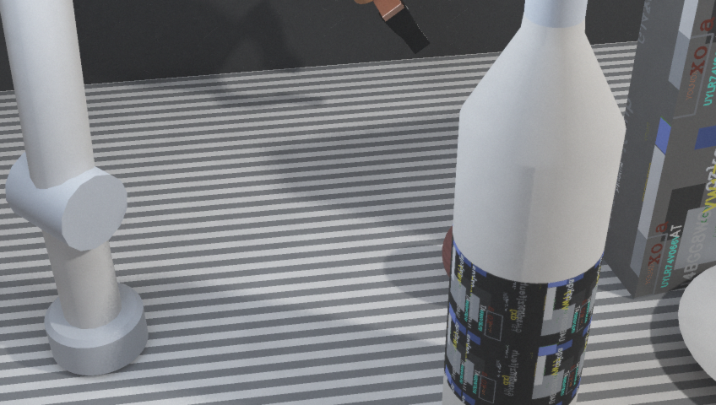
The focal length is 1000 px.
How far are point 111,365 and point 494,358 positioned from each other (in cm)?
27.6

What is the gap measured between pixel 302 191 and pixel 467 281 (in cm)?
32.7

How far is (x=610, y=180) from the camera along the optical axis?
0.525m

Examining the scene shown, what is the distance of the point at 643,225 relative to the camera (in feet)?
2.381

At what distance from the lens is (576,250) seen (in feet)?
1.765

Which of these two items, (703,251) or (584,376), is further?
(703,251)

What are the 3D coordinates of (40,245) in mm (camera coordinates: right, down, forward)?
(-261, 35, 820)

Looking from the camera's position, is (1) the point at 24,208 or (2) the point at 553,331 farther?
(1) the point at 24,208

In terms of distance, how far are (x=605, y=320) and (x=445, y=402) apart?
0.525 feet

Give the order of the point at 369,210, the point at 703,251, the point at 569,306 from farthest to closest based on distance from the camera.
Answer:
the point at 369,210 → the point at 703,251 → the point at 569,306

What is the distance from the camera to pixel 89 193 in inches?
24.53

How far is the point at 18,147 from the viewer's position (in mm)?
935

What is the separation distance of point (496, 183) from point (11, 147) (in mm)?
577

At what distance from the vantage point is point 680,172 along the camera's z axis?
0.694m

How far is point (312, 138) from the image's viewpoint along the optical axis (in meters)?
0.941

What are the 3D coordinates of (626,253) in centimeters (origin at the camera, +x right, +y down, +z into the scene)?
(20.4, 3.9, 75.8)

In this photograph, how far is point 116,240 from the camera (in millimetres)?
824

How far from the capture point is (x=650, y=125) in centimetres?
69.1

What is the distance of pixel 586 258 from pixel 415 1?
533 millimetres

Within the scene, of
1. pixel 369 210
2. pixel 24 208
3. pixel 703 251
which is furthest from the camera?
pixel 369 210

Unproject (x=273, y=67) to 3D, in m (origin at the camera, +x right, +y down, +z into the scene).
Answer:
(-0.089, -0.141, 1.044)

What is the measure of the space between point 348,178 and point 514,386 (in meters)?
0.337

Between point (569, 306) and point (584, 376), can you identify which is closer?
point (569, 306)
